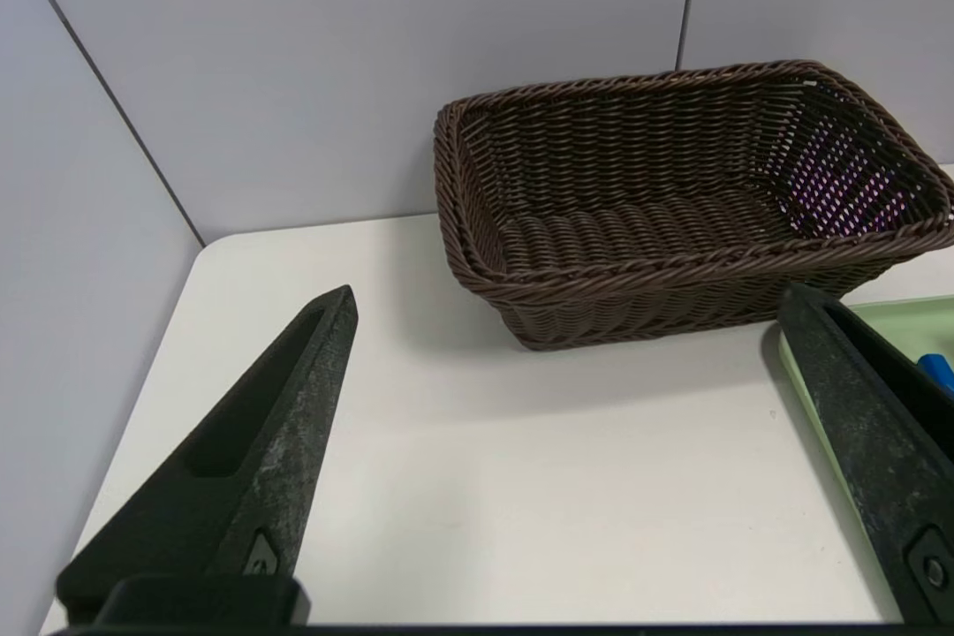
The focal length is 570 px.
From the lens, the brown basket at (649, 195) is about 0.470 metres away.
